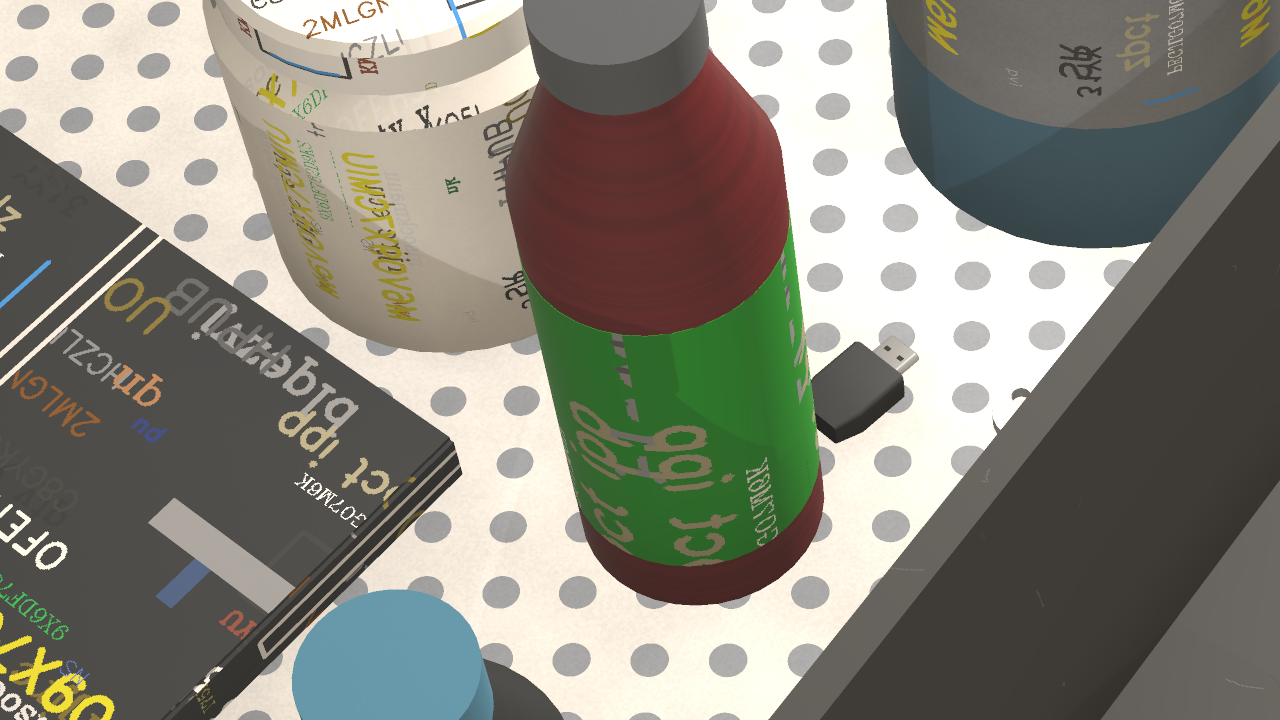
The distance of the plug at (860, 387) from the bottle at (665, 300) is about 109 millimeters.
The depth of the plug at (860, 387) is 694 millimeters.
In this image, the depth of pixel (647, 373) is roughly 612 millimeters.
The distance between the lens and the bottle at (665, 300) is 594 millimeters.
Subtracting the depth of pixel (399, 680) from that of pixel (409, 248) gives 154 millimeters.
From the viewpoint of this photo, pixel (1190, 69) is 673 millimeters away.
